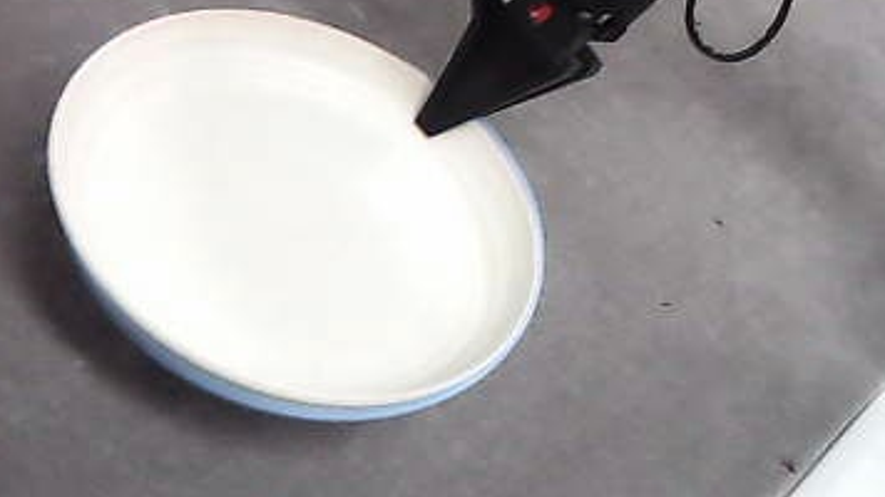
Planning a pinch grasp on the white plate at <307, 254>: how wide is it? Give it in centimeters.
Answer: In reality, the white plate at <307, 254> is 21.7 cm wide.
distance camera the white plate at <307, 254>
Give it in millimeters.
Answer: Along the camera's viewing axis, the white plate at <307, 254> is 513 mm out.
